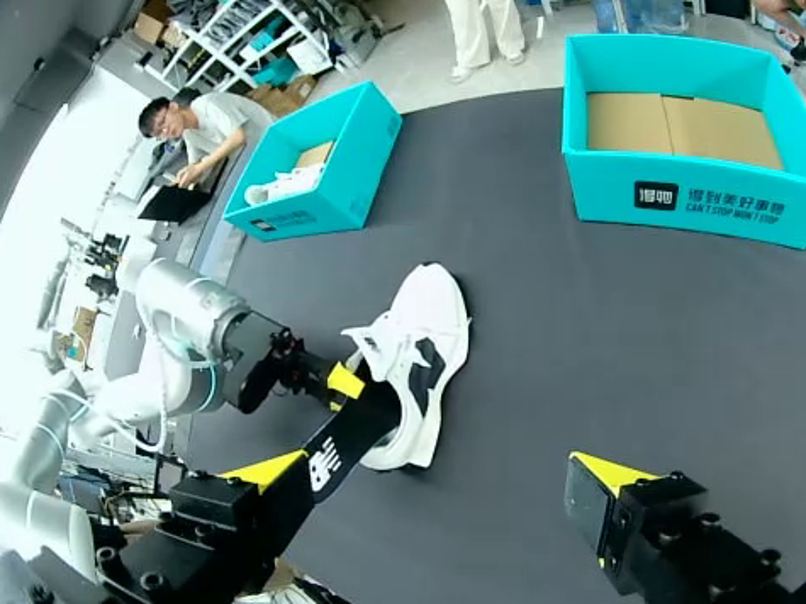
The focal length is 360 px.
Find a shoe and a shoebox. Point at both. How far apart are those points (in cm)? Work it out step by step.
Shoe: at (416, 345), depth ≈ 44.1 cm
Shoebox: at (355, 119), depth ≈ 58.5 cm
Difference in the image plane ≈ 44.2 cm
Depth difference = 58.5 - 44.1 = 14.4 cm
Distance = √(difference in the image plane² + depth difference²) = √(44.2² + 14.4²) = 46.5 cm
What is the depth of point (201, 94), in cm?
309.6
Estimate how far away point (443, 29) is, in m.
2.251
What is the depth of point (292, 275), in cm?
72.0
